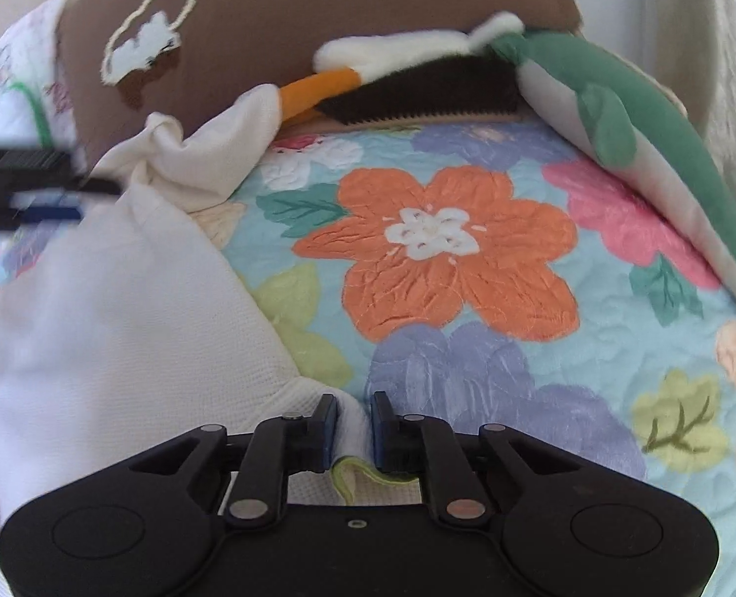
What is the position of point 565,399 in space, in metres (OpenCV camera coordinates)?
(0.085, 0.042, 0.136)

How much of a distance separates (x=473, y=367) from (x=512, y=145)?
22.4 centimetres

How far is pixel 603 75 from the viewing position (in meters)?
0.205

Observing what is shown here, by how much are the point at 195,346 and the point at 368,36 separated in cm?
32.1

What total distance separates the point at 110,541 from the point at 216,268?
0.169 metres

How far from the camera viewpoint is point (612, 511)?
48mm

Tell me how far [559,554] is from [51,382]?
10.35 inches

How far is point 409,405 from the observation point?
0.145m

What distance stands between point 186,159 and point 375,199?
0.142 metres

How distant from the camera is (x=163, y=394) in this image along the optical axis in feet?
0.492

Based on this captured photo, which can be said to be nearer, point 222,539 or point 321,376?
point 222,539

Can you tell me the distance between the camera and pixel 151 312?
184 millimetres

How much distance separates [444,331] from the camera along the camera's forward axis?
0.552 ft

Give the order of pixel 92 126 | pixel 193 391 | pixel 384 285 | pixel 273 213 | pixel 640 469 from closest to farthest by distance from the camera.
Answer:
pixel 640 469 < pixel 193 391 < pixel 384 285 < pixel 273 213 < pixel 92 126

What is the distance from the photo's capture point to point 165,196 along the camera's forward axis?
25.9cm

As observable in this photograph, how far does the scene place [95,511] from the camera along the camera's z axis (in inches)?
1.70

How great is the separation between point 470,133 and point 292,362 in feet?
0.876

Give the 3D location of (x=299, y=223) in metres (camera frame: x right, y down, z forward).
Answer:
(-0.047, -0.052, 0.246)

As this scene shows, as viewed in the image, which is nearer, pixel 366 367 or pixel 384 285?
pixel 366 367

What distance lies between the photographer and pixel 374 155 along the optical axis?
295mm

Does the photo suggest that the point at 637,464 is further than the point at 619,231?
No

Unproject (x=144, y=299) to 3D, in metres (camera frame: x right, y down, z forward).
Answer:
(-0.133, -0.001, 0.190)

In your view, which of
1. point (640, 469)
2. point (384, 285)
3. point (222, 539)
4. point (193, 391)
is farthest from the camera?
point (384, 285)
